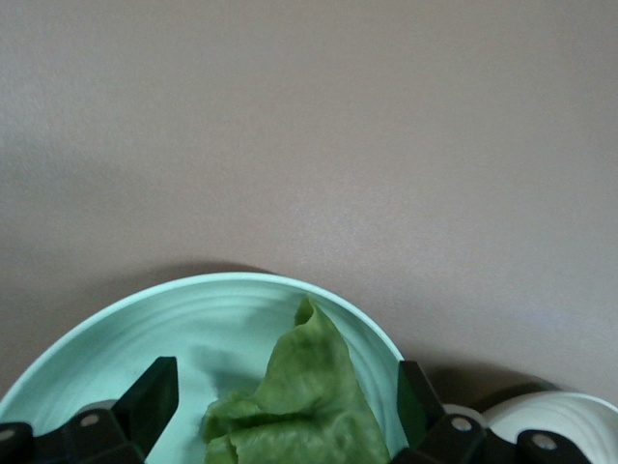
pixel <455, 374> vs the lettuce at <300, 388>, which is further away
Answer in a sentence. Pixel <455, 374> is the farther one.
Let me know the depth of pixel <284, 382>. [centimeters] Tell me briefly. Close to 16.6 cm.
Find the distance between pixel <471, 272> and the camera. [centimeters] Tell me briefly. Maybe 22.8 cm.
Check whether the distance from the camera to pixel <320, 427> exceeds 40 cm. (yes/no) No.
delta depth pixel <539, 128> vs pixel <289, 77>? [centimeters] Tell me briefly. 5.0 cm.
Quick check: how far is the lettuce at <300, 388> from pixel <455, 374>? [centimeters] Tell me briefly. Just about 11.2 cm.
